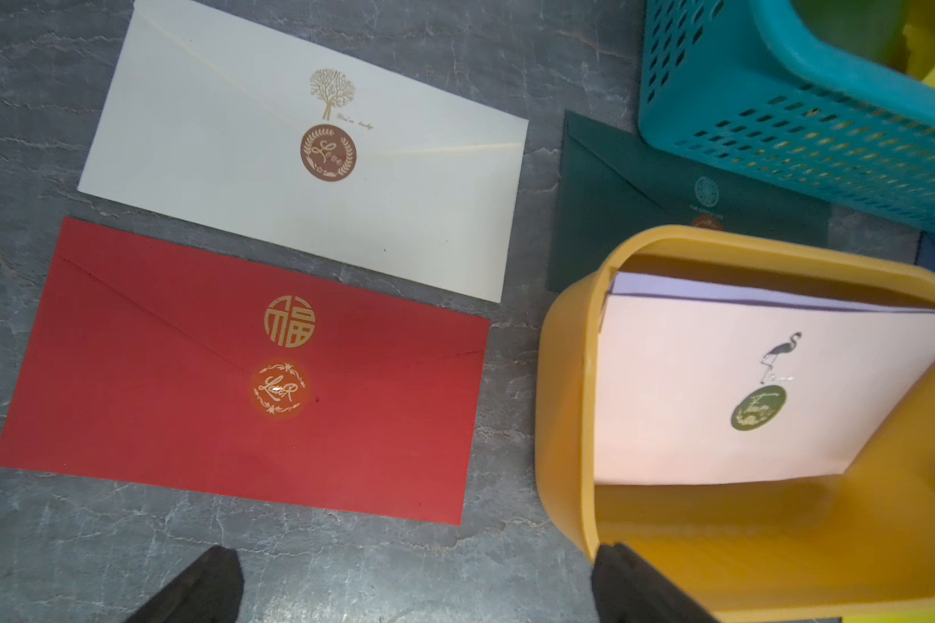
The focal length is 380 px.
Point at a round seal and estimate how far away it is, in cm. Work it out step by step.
Location: (329, 155)
Edges: (328, 124), (328, 181)
Span in pixels = 181 - 124 = 57 px
True span ≈ 3.0 cm
Distance from the camera = focal length * true span / span in pixels = 380 * 3.0 / 57 = 20.0 cm
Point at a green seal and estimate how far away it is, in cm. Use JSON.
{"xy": [762, 404], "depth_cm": 20.1}
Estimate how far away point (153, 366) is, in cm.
18.6
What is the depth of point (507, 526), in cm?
21.8
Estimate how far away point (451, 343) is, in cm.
21.7
